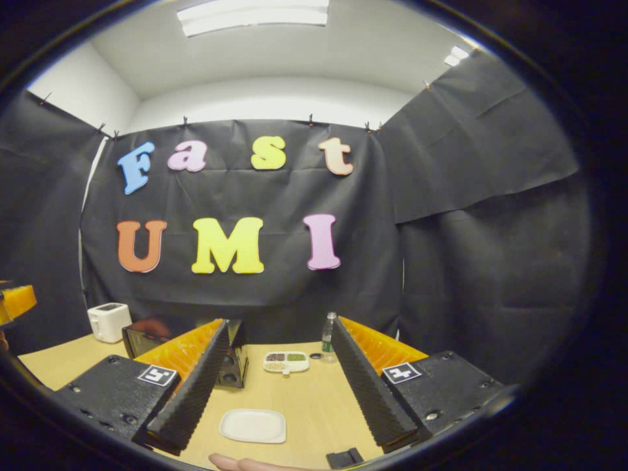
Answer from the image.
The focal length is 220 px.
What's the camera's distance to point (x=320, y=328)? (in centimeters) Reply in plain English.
Its depth is about 94.0 cm.
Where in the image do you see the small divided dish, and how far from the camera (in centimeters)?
(x=286, y=361), 61.0 cm
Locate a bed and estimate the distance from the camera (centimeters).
This photo doesn't show any bed.
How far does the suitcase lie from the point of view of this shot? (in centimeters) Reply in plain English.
I can't spot any suitcase.
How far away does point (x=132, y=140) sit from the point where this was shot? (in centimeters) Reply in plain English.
Its depth is about 86.1 cm.
